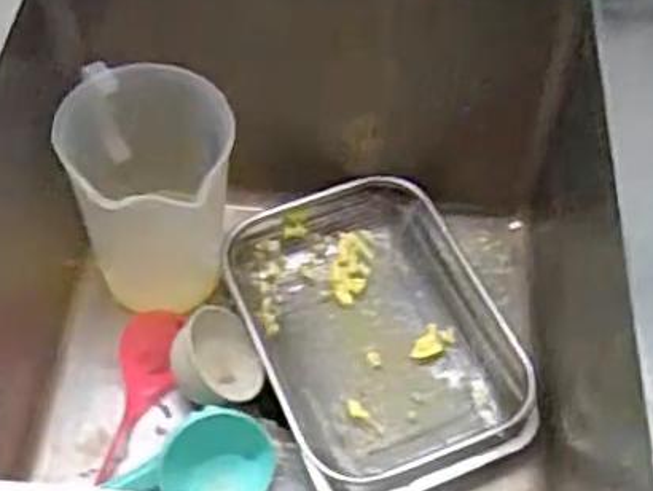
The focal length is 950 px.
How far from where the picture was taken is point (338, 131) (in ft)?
3.081

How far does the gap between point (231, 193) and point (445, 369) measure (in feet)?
0.892

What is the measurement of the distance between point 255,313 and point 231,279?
0.041 metres

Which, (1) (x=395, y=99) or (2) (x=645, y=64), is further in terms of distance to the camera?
(1) (x=395, y=99)

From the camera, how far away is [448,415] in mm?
859

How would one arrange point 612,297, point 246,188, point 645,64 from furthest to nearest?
point 246,188, point 612,297, point 645,64

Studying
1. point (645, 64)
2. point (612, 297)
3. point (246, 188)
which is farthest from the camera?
point (246, 188)

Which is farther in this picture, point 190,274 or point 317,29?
point 190,274

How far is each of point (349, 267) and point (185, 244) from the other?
165 millimetres

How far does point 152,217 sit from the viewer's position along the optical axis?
92.7 cm

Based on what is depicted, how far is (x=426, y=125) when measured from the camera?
0.917 m

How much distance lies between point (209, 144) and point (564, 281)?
1.191ft

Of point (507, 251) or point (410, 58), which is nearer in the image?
point (410, 58)

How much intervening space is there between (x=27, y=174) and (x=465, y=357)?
435 mm

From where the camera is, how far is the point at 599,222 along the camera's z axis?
2.995ft

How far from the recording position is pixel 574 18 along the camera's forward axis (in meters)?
0.796

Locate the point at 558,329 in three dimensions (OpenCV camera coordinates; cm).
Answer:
(21.9, 7.9, 90.4)

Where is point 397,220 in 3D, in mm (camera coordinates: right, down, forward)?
(70, -25, 944)

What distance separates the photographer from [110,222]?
3.102ft

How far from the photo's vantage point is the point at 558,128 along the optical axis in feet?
2.911

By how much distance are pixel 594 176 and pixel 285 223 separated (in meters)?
0.299

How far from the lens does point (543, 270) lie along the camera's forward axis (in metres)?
0.939

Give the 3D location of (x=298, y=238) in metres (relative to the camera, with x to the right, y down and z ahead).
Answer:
(-0.028, -0.007, 0.949)
